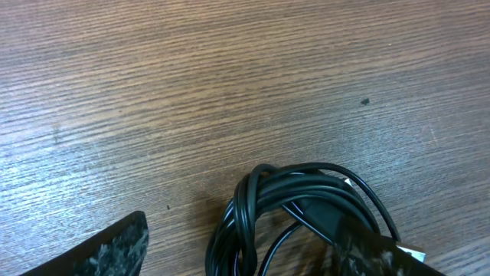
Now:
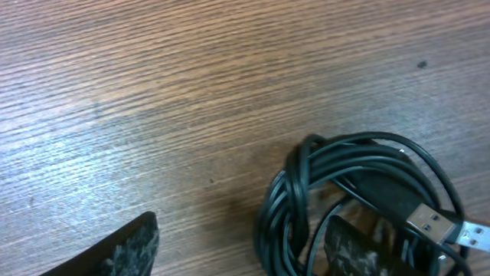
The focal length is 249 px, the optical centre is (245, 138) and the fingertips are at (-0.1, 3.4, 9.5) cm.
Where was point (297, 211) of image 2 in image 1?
[244, 237]
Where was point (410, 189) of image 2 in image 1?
[352, 216]
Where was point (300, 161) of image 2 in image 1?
[248, 188]
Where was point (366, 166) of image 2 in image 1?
[312, 195]
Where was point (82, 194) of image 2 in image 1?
[33, 221]
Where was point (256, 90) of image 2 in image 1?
[215, 120]
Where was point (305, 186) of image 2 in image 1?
[251, 214]
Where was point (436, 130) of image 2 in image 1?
[380, 161]
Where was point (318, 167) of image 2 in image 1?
[266, 194]
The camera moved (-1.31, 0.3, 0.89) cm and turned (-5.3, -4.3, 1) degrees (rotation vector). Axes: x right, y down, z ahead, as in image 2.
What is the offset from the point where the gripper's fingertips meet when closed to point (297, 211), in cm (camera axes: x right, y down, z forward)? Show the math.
In image 1: (244, 237)
Lens distortion: small
Corrected for the turn = (244, 237) rotated by (5.3, 4.3, -1) degrees = (264, 211)
Parallax in x = 264 - 297 = -33 px
Pixels from centre = 264 - 245 = 19 px
Depth = (focal length * move right - pixels from centre * move ahead) / parallax = (249 * (-1.31) - 19 * 0.89) / (-33) = (-326.19 - 16.91) / (-33) = -343.1 / (-33) = 10.4 cm
Right of the camera = (x - centre x) * depth / focal length = (297 - 245) * 10.4 / 249 = 2.2 cm
Down from the camera = (y - centre y) * depth / focal length = (211 - 138) * 10.4 / 249 = 3.0 cm
Offset = (right, down, depth) - fingertips = (2.2, 3.0, 10.4) - (-0.1, 3.4, 9.5) = (2.3, -0.4, 0.9) cm
Between the fingers? maybe
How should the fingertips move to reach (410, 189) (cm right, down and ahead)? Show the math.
In image 1: (352, 216)
Lens distortion: small
Corrected for the turn = (352, 216) rotated by (5.3, 4.3, -1) degrees = (373, 192)
Parallax in x = 373 - 410 = -37 px
Pixels from centre = 373 - 245 = 128 px
Depth = (focal length * move right - pixels from centre * move ahead) / parallax = (249 * (-1.31) - 128 * 0.89) / (-37) = (-326.19 - 113.92) / (-37) = -440.11 / (-37) = 11.9 cm
Right of the camera = (x - centre x) * depth / focal length = (410 - 245) * 11.9 / 249 = 7.9 cm
Down from the camera = (y - centre y) * depth / focal length = (189 - 138) * 11.9 / 249 = 2.4 cm
Offset = (right, down, depth) - fingertips = (7.9, 2.4, 11.9) - (-0.1, 3.4, 9.5) = (8.0, -1.0, 2.4) cm
Between the fingers? no
